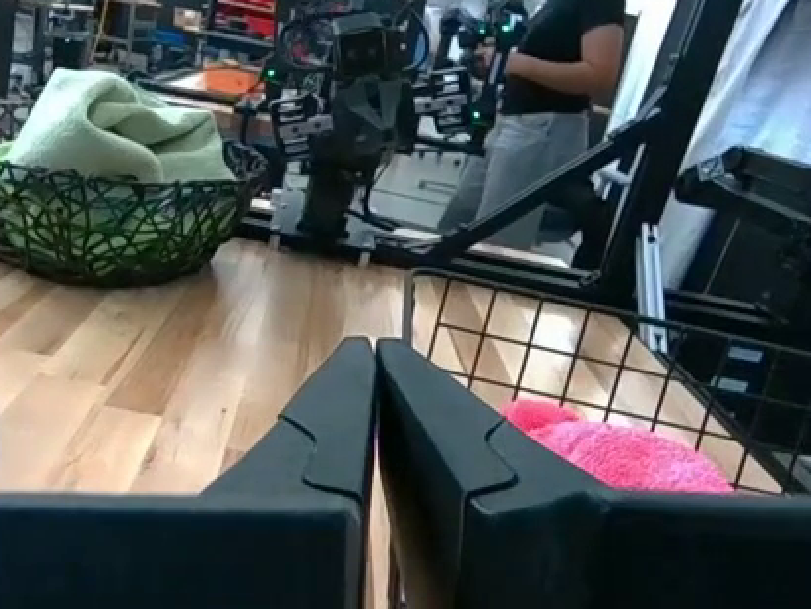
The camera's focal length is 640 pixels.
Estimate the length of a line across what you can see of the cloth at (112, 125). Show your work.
Actual span ≈ 18.6 cm
Edge pixels: (30, 117), (220, 137)
Apparent span = sqrt((220 - 30)^2 + (137 - 117)^2) = 191 px
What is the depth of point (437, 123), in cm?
60.3
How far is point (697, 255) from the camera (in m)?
3.305
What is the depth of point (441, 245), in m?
0.777
